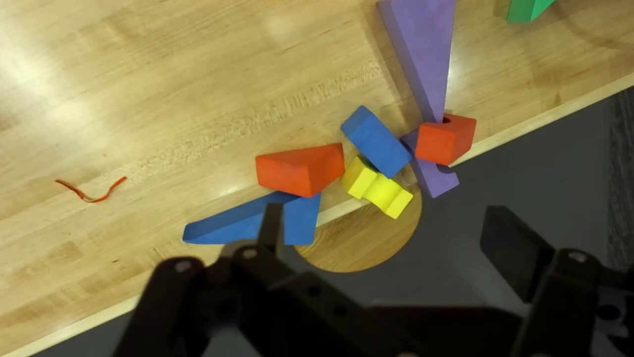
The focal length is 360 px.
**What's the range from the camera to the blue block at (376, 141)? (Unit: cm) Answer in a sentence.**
The estimated depth of the blue block at (376, 141) from the camera is 38.9 centimeters.

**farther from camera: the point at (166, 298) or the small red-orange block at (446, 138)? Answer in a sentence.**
Ranking the point at (166, 298) and the small red-orange block at (446, 138) by depth, the farther comes out as the small red-orange block at (446, 138).

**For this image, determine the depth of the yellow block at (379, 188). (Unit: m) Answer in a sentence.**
The yellow block at (379, 188) is at a depth of 0.423 meters.

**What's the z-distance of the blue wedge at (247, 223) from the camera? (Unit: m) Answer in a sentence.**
The camera sees the blue wedge at (247, 223) at a depth of 0.408 meters.

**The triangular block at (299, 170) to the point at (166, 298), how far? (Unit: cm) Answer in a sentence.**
The distance separating the triangular block at (299, 170) and the point at (166, 298) is roughly 29.6 centimeters.

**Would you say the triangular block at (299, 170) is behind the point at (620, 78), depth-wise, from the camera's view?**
No.

